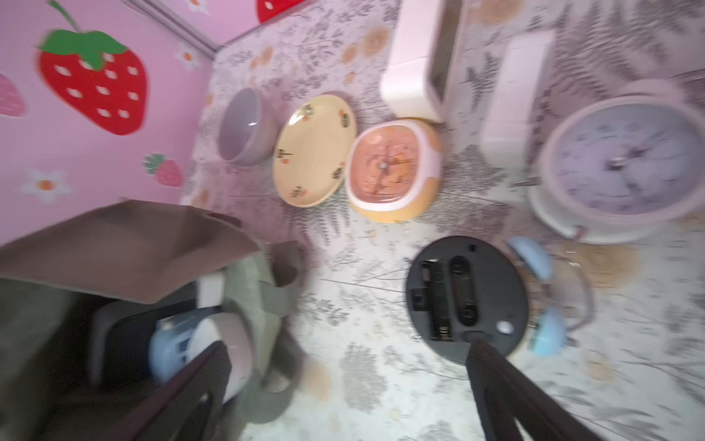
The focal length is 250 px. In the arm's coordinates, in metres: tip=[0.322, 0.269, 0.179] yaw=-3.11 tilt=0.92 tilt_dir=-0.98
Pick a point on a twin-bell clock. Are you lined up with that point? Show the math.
Twin-bell clock: pixel (465, 298)
Where the gripper would land if lowered straight down: (435, 327)
Gap right in the picture ≈ 0.023 m
Gap up in the picture ≈ 0.020 m
Picture right, in the arm's axes = (cos(yaw), sin(yaw)) = (cos(-3.11), sin(-3.11)) = (-1.000, -0.032)
Picture up, in the arm's axes = (-sin(yaw), cos(yaw)) = (0.032, -1.000)
Move = gap right × picture right + gap up × picture up = 0.023 × (-1.000, -0.032) + 0.020 × (0.032, -1.000) = (-0.022, -0.021) m
Goal = tip + move = (0.322, 0.269) + (-0.022, -0.021) = (0.300, 0.248) m
Distance to move = √((-0.022)² + (-0.021)²) = 0.030 m
Lined up (within 0.02 m)? 0.030 ≥ 0.02, so no
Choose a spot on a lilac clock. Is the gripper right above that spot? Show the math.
Lilac clock: pixel (625, 164)
Where the gripper would land if lowered straight down: (435, 327)
Gap right in the picture ≈ 0.119 m
Gap up in the picture ≈ 0.093 m
Picture right, in the arm's axes = (cos(yaw), sin(yaw)) = (cos(-3.11), sin(-3.11)) = (-1.000, -0.032)
Picture up, in the arm's axes = (-sin(yaw), cos(yaw)) = (0.032, -1.000)
Move = gap right × picture right + gap up × picture up = 0.119 × (-1.000, -0.032) + 0.093 × (0.032, -1.000) = (-0.116, -0.097) m
Goal = tip + move = (0.322, 0.269) + (-0.116, -0.097) = (0.206, 0.172) m
Distance to move = √((-0.116)² + (-0.097)²) = 0.151 m
Lined up (within 0.02 m)? 0.151 ≥ 0.02, so no
